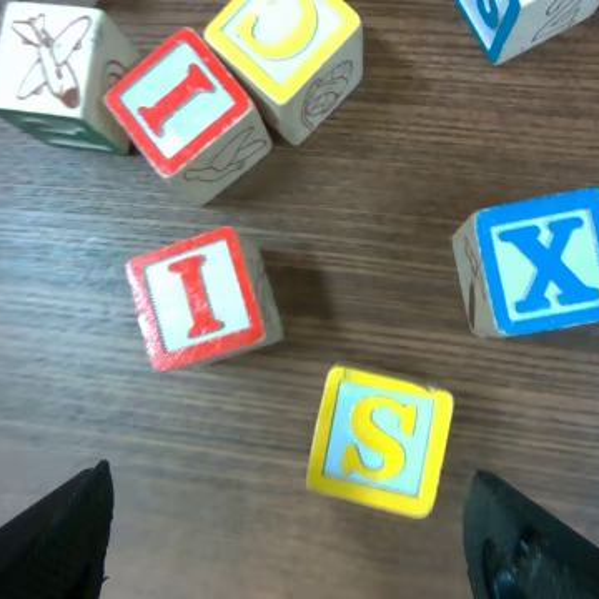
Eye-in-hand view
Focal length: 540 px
1. vertically in the picture, does the cube seen at (376, 460) go down or up to reach the yellow block seen at (280, 59)?
Up
2. Is the cube seen at (376, 460) to the left or right of the red-lettered block seen at (210, 318) in the image?
Right
3. With respect to the picture, does the red-lettered block seen at (210, 318) head down or up to reach the cube seen at (376, 460)?
Down
4. Imagine someone sliding the yellow block seen at (280, 59) over to the cube seen at (376, 460). Right or left, in the image?
Right
